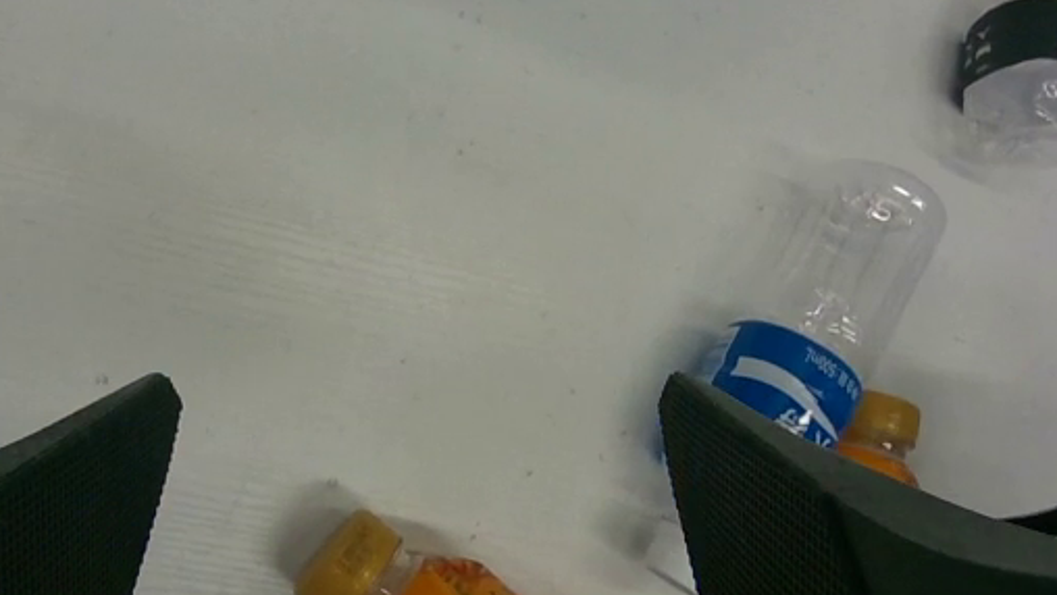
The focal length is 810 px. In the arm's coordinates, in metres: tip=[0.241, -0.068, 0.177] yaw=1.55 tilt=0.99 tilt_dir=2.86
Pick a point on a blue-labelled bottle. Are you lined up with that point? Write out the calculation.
Blue-labelled bottle: pixel (808, 344)
Spot straight below the gripper: (255, 405)
Error right in the image ~ 0.213 m
Error up in the image ~ 0.025 m
Image right, in the arm's axes = (cos(yaw), sin(yaw)) = (cos(1.55), sin(1.55)) = (0.021, 1.000)
Image up, in the arm's axes = (-sin(yaw), cos(yaw)) = (-1.000, 0.021)
Move = error right * image right + error up * image up = 0.213 * (0.021, 1.000) + 0.025 * (-1.000, 0.021) = (-0.021, 0.214) m
New position = tip + move = (0.241, -0.068) + (-0.021, 0.214) = (0.220, 0.146) m
Distance to move = sqrt((-0.021)**2 + 0.214**2) = 0.215 m
Lined up (within 0.02 m)? 0.215 >= 0.02, so no
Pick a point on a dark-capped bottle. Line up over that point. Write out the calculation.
Dark-capped bottle: pixel (1026, 44)
Spot straight below the gripper: (255, 405)
Error right in the image ~ 0.377 m
Error up in the image ~ 0.184 m
Image right, in the arm's axes = (cos(yaw), sin(yaw)) = (cos(1.55), sin(1.55)) = (0.021, 1.000)
Image up, in the arm's axes = (-sin(yaw), cos(yaw)) = (-1.000, 0.021)
Move = error right * image right + error up * image up = 0.377 * (0.021, 1.000) + 0.184 * (-1.000, 0.021) = (-0.176, 0.381) m
New position = tip + move = (0.241, -0.068) + (-0.176, 0.381) = (0.065, 0.313) m
Distance to move = sqrt((-0.176)**2 + 0.381**2) = 0.420 m
Already lined up (within 0.02 m)? 0.420 >= 0.02, so no
